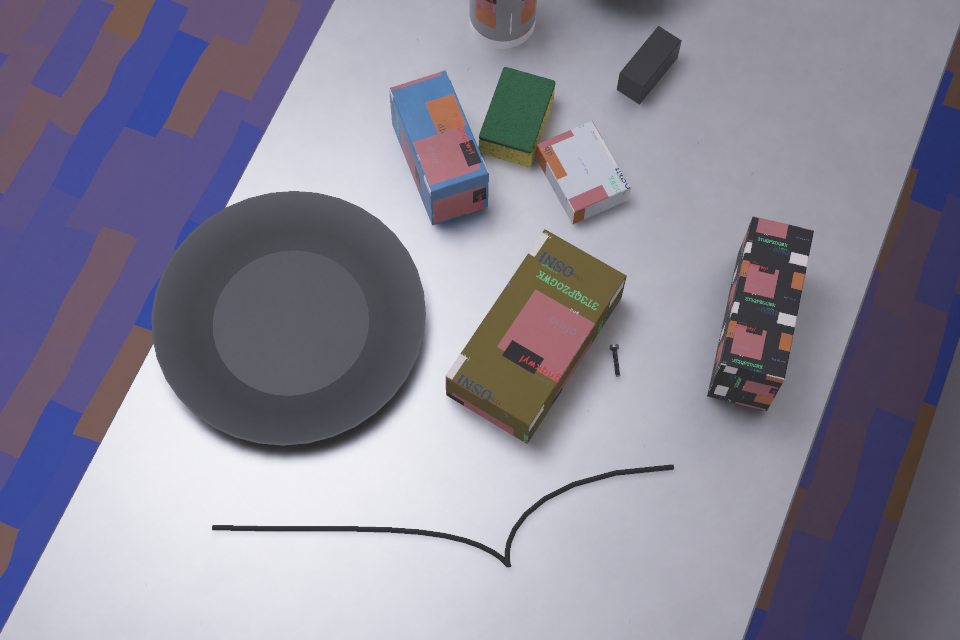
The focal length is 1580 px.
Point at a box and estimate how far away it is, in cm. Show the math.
Position in the image: (761, 314)
Edges: (742, 404), (781, 223)
Apparent size = sqrt((781 - 742)^2 + (404 - 223)^2) = 185 px
Physical size: about 17.5 cm
Distance = focal length * physical size / apparent size = 1580 * 17.5 / 185 = 149.5 cm
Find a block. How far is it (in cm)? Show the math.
Position in the image: (648, 65)
Edges: (624, 94), (672, 35)
Apparent size = sqrt((672 - 624)^2 + (94 - 35)^2) = 76 px
Physical size: about 7.8 cm
Distance = focal length * physical size / apparent size = 1580 * 7.8 / 76 = 162.2 cm
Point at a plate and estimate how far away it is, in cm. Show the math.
Position in the image: (288, 318)
Edges: (152, 318), (424, 318)
Apparent size = 424 - 152 = 272 px
Physical size: about 26.1 cm
Distance = focal length * physical size / apparent size = 1580 * 26.1 / 272 = 151.6 cm
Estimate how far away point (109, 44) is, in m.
2.44
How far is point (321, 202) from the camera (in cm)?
156.8
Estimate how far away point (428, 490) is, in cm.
148.3
